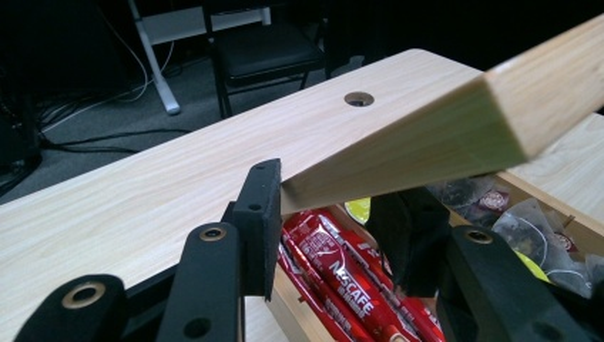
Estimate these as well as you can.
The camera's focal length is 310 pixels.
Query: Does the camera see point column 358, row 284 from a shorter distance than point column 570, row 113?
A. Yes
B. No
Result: B
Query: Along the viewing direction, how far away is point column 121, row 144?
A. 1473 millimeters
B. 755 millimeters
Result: A
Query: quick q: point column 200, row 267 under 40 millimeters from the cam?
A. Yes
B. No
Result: B
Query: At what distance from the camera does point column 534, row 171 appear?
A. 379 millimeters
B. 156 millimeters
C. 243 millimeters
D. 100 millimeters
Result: A
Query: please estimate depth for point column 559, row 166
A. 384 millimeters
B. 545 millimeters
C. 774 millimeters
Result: A
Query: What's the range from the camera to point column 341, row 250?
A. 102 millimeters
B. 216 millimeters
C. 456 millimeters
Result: B
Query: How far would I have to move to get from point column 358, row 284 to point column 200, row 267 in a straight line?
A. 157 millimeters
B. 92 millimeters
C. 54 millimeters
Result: A
